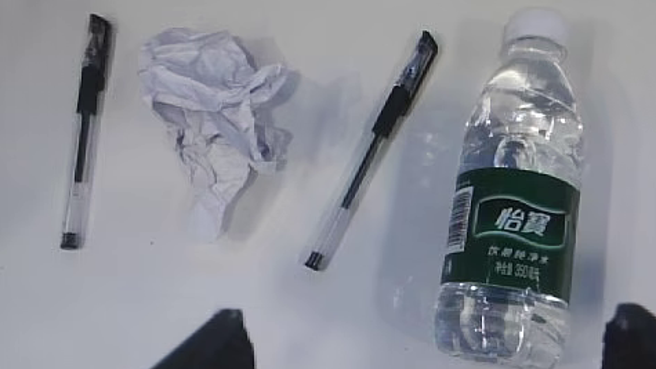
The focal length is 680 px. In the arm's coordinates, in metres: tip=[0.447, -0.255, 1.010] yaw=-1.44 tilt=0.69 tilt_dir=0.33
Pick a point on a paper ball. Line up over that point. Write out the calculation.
Paper ball: pixel (213, 120)
Where the gripper would land: (481, 341)
Gap right in the picture ≈ -0.137 m
Gap up in the picture ≈ 0.115 m
Picture right, in the arm's axes = (cos(yaw), sin(yaw)) = (cos(-1.44), sin(-1.44)) = (0.130, -0.991)
Picture up, in the arm's axes = (-sin(yaw), cos(yaw)) = (0.991, 0.130)
Move = gap right * picture right + gap up * picture up = -0.137 * (0.130, -0.991) + 0.115 * (0.991, 0.130) = (0.096, 0.151) m
Target = tip + move = (0.447, -0.255) + (0.096, 0.151) = (0.543, -0.104) m
Distance to move = sqrt(0.096^2 + 0.151^2) = 0.179 m
Lined up before the move (within 0.02 m)? 0.179 >= 0.02, so no
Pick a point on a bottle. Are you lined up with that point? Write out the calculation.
Bottle: pixel (517, 231)
Where the gripper would land: (481, 341)
Gap right in the picture ≈ 0.017 m
Gap up in the picture ≈ 0.046 m
Picture right, in the arm's axes = (cos(yaw), sin(yaw)) = (cos(-1.44), sin(-1.44)) = (0.130, -0.991)
Picture up, in the arm's axes = (-sin(yaw), cos(yaw)) = (0.991, 0.130)
Move = gap right * picture right + gap up * picture up = 0.017 * (0.130, -0.991) + 0.046 * (0.991, 0.130) = (0.048, -0.011) m
Target = tip + move = (0.447, -0.255) + (0.048, -0.011) = (0.495, -0.266) m
Distance to move = sqrt(0.048^2 + (-0.011)^2) = 0.049 m
Lined up (within 0.02 m)? 0.049 >= 0.02, so no
